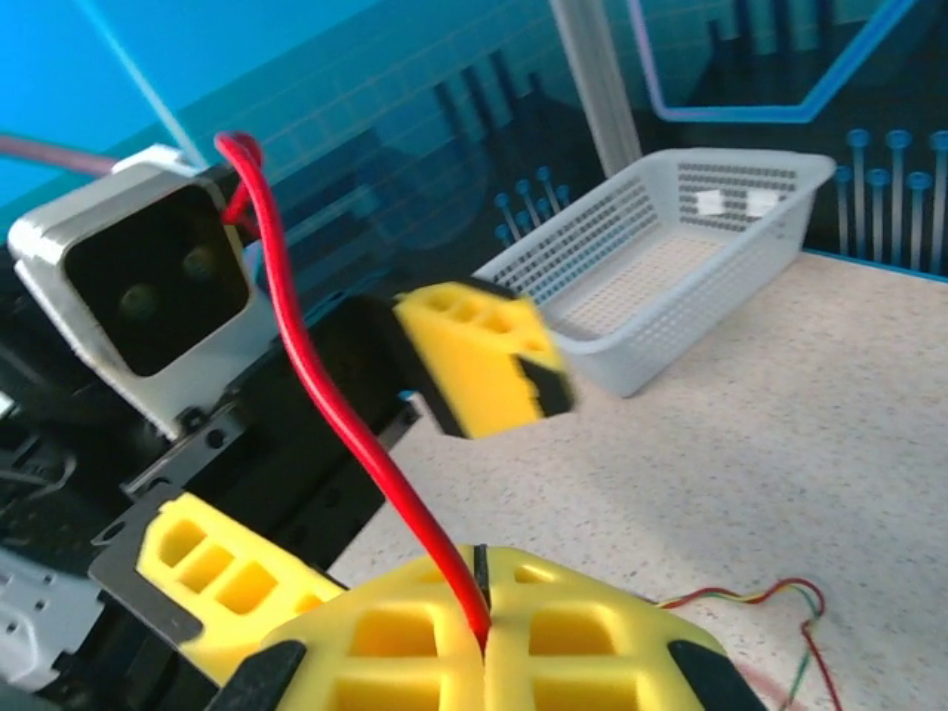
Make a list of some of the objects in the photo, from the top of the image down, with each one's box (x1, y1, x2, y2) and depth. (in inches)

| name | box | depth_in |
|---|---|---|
| white plastic basket | [475, 148, 835, 397] | 29.9 |
| thin multicolored wire | [656, 578, 843, 711] | 14.8 |

